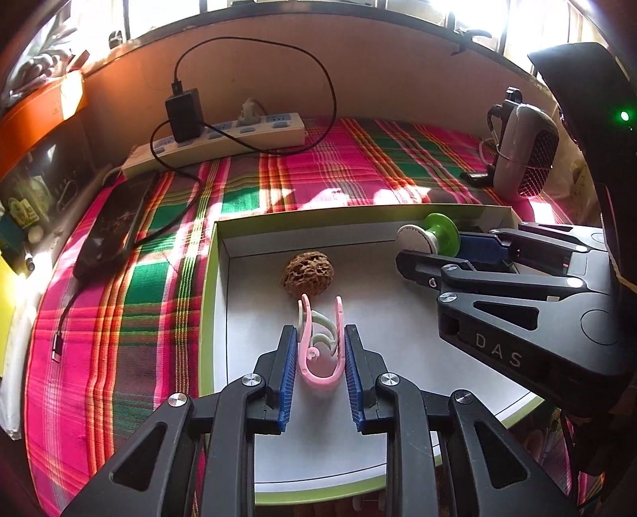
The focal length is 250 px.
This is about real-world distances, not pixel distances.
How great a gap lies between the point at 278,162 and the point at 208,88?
213 mm

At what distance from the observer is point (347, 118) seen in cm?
35.8

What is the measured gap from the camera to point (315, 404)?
0.11 meters

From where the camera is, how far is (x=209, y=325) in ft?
0.35

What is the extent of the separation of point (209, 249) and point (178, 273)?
5.5 centimetres

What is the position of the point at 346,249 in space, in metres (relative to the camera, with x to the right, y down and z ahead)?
(0.020, -0.014, 0.170)

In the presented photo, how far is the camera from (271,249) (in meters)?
0.16

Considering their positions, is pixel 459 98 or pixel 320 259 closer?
pixel 320 259

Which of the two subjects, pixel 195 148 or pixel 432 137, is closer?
pixel 195 148

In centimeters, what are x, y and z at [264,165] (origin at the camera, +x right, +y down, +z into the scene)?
(-6.0, -11.6, 24.8)

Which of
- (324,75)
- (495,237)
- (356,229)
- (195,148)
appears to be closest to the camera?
(495,237)

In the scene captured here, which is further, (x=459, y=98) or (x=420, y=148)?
(x=459, y=98)

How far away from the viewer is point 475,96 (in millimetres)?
320

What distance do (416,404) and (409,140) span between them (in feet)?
1.21

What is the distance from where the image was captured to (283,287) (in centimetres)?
13.8

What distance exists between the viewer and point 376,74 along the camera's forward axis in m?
0.30

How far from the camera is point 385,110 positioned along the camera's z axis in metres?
0.36

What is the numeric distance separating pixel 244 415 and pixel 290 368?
0.03 m

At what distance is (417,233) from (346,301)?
0.06 meters

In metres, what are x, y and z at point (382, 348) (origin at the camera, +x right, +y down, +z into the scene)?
(0.036, 0.044, 0.130)

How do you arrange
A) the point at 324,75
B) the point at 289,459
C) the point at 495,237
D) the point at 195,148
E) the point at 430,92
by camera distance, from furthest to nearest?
the point at 430,92 > the point at 324,75 > the point at 195,148 > the point at 495,237 > the point at 289,459

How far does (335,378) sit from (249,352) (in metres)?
0.05

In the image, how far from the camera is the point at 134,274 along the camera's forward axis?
15.5 cm
